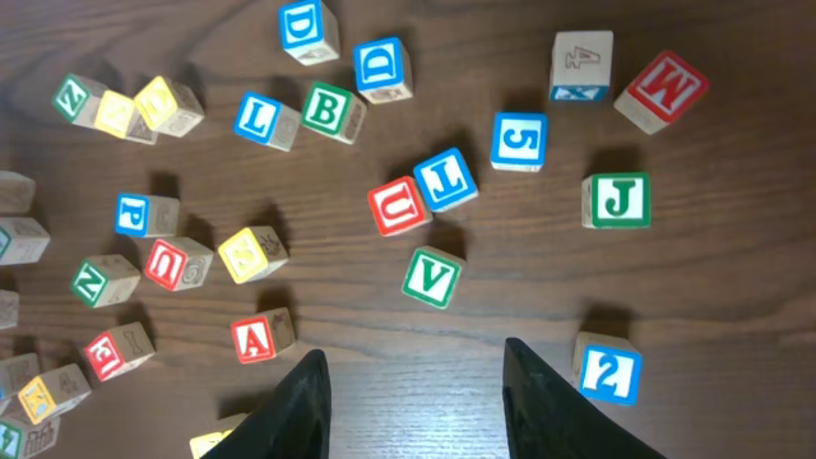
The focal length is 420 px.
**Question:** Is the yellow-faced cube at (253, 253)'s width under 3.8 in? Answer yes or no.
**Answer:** yes

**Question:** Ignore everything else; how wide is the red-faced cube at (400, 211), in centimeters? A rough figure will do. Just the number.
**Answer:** 3

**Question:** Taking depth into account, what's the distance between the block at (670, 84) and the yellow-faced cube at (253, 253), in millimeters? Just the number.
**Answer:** 271

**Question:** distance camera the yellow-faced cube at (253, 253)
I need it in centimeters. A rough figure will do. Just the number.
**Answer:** 28

